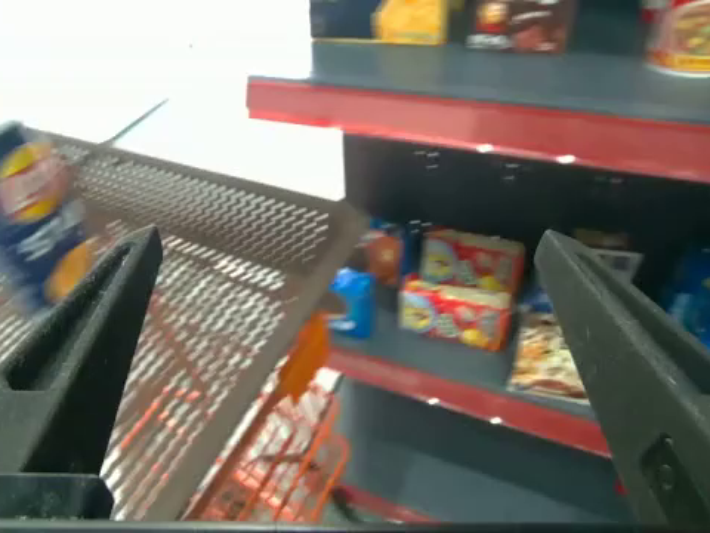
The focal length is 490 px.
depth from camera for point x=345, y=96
48.5 centimeters
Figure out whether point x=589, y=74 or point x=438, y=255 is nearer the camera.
point x=589, y=74
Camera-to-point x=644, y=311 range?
10.1 centimeters
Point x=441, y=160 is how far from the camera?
74.0 centimeters
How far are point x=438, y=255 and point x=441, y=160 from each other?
15.0 centimeters
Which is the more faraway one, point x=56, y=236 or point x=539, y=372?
point x=539, y=372
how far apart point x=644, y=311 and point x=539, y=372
62.3 centimeters
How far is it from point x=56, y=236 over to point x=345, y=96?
29.6 centimeters
